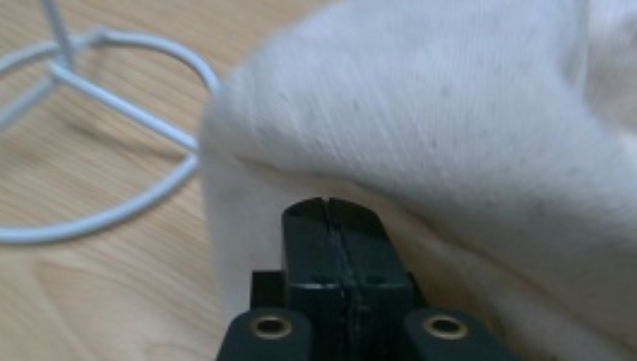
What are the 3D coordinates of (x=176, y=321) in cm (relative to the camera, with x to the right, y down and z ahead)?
(-4.6, 4.5, 16.4)

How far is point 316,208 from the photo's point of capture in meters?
0.116

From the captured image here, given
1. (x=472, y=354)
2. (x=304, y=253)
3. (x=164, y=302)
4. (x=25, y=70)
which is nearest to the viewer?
(x=472, y=354)

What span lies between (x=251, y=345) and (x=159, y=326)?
0.354 ft

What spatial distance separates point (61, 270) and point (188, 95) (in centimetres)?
10.1

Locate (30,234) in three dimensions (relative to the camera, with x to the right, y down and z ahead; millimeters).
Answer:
(-106, 20, 183)

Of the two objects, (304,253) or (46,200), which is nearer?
(304,253)

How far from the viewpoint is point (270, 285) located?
0.091m

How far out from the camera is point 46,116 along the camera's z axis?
23.2 centimetres

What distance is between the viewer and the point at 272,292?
0.294ft

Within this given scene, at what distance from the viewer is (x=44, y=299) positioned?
0.554 feet

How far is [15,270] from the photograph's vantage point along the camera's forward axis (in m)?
0.177

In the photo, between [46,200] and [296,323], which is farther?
[46,200]

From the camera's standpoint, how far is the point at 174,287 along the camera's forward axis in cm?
17.3

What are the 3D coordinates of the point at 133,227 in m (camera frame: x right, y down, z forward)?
(-0.069, 0.018, 0.190)

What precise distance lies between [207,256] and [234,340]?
0.117 metres

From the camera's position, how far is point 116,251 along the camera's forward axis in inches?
7.20

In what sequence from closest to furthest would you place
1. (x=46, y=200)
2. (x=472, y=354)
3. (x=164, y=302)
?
(x=472, y=354), (x=164, y=302), (x=46, y=200)

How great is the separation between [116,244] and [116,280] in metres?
0.016

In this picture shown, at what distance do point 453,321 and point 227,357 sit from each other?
0.105ft

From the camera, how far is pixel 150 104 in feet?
0.776

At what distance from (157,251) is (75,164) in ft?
0.206

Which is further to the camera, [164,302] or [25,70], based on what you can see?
[25,70]
